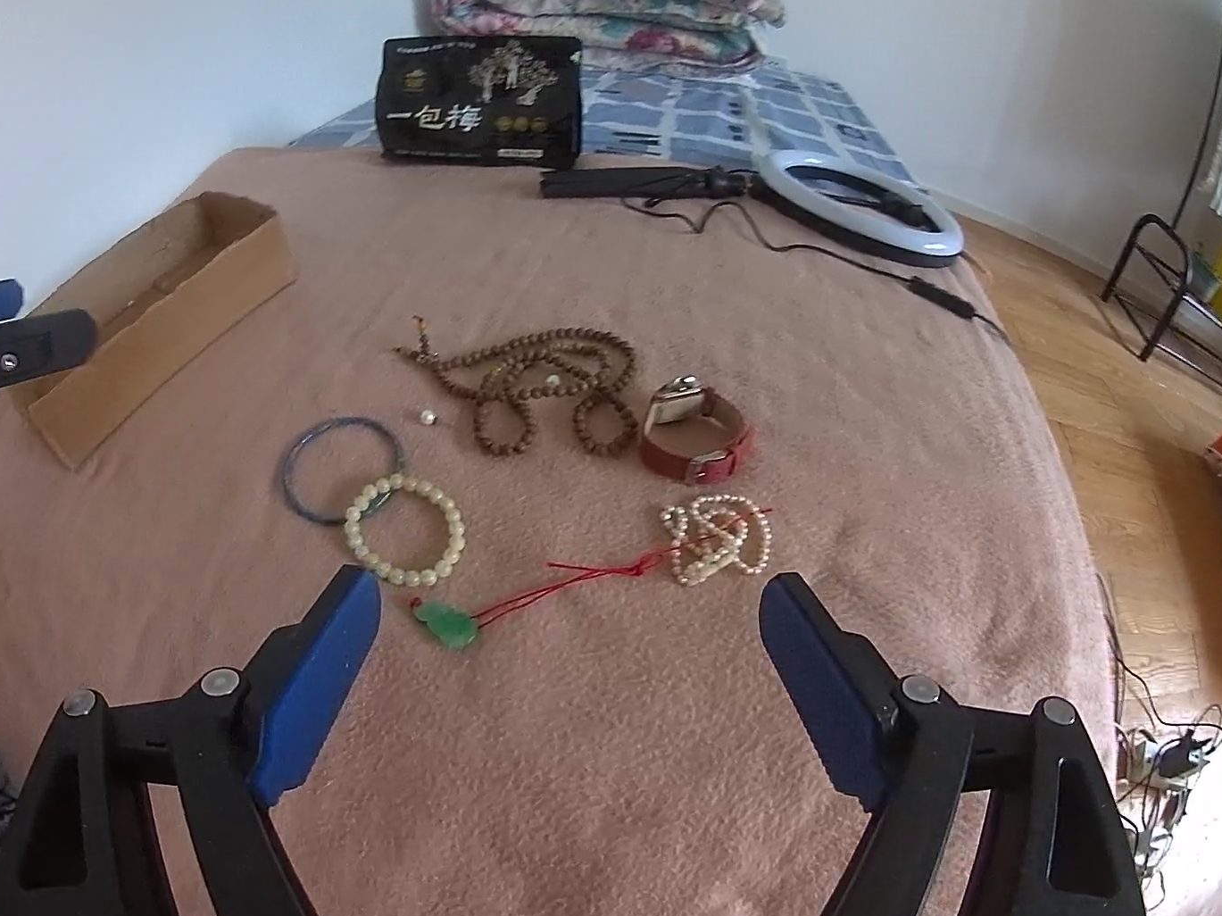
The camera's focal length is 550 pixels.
Q1. Tap the red-strap watch at (682, 398) on its side farthest from the green pendant at (453, 628). Does it scoot left or right as the camera sees it? Answer in JSON.
A1. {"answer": "left"}

Q2. If you extend the line from the red-strap watch at (682, 398) through the green pendant at (453, 628) beyond the green pendant at (453, 628), does it keep heading right or left horizontally? Answer in JSON.
A2. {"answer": "left"}

Q3. A caption banner slides in from one edge of the photo. From which edge, bottom or top, must it come to cover the red-strap watch at (682, 398) before the green pendant at (453, 628)? Answer in JSON.
A3. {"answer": "top"}

Q4. To get the box at (195, 253) more centred, should the arm rotate the camera a bit right? Answer in JSON.
A4. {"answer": "no"}

Q5. Counting pixel rows from the top of the image, which of the green pendant at (453, 628) or the red-strap watch at (682, 398) has the higher row index? Answer in JSON.
A5. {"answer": "the green pendant"}

